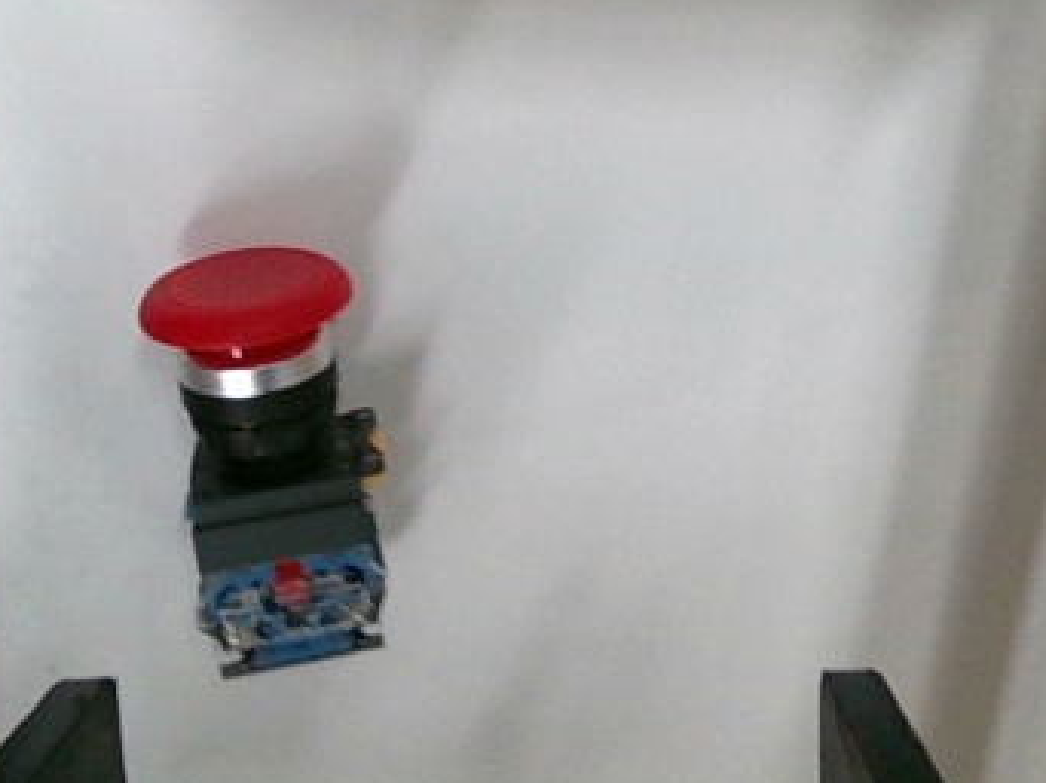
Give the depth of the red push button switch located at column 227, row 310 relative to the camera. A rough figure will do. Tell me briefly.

Roughly 8 inches.

